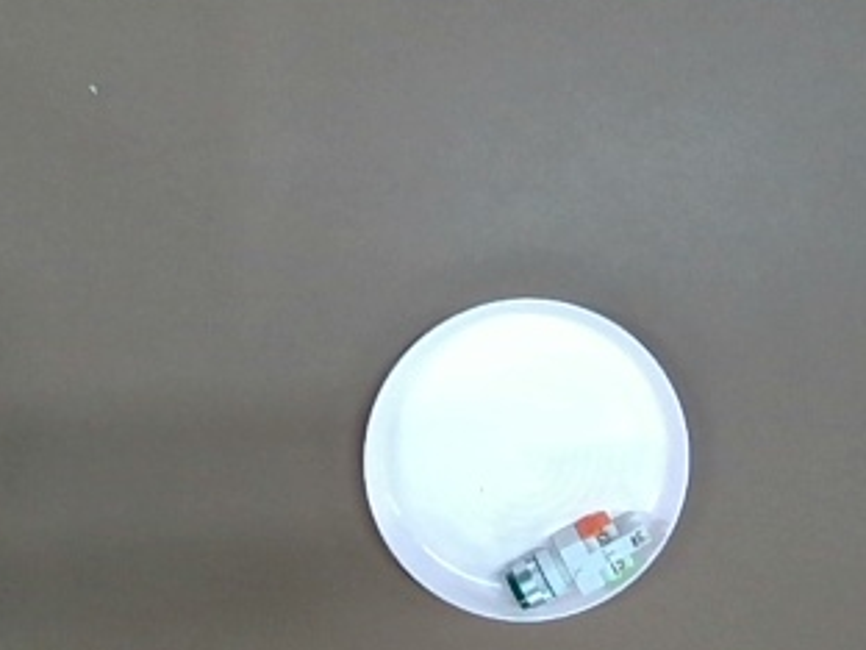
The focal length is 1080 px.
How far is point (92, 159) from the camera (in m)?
0.607
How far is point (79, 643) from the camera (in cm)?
62.9
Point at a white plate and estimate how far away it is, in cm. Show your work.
Location: (528, 420)
Endpoints: (364, 461), (686, 461)
Span in pixels = 686 − 364 = 322 px
Real span ≈ 18.3 cm
Depth = focal length × real span / span in pixels = 1080 × 18.3 / 322 = 61.4 cm
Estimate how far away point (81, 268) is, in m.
0.612
